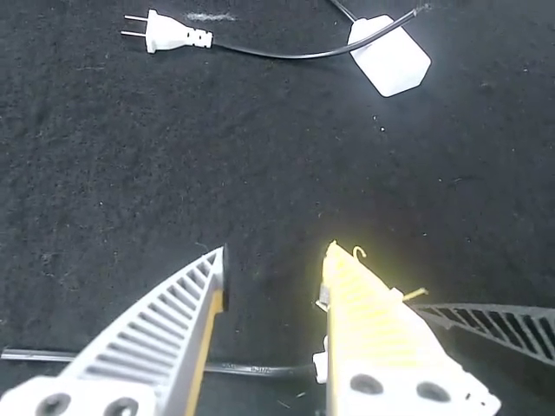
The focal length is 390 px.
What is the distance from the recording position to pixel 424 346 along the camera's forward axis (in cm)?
7.9

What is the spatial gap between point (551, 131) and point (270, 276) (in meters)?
0.20

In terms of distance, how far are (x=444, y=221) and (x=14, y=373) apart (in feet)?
0.72

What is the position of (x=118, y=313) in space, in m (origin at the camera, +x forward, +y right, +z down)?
(0.180, -0.068, 0.050)

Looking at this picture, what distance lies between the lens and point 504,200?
0.23 metres

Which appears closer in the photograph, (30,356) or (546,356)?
(546,356)

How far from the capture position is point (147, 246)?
194 mm

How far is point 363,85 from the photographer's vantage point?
9.83 inches

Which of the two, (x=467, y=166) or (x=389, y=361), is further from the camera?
(x=467, y=166)

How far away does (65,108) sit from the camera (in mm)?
223

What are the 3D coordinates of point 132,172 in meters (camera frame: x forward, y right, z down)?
(0.210, -0.072, -0.016)

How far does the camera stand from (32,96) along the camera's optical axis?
0.22m

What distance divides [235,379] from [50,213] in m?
0.12

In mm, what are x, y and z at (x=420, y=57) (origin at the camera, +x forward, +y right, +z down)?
(235, 91, -86)

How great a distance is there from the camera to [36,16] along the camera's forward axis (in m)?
0.25

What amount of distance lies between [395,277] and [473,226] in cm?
5.7

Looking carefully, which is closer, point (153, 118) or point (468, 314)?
point (468, 314)

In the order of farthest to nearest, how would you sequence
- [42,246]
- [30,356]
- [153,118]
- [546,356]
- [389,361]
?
[153,118] → [42,246] → [30,356] → [546,356] → [389,361]

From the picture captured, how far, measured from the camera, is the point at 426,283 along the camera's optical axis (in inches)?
7.89

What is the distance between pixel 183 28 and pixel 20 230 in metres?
0.15

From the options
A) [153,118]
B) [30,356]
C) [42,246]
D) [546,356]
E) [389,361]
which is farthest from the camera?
[153,118]

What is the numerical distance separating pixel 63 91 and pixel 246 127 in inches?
4.21

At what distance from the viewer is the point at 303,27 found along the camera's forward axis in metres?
0.27
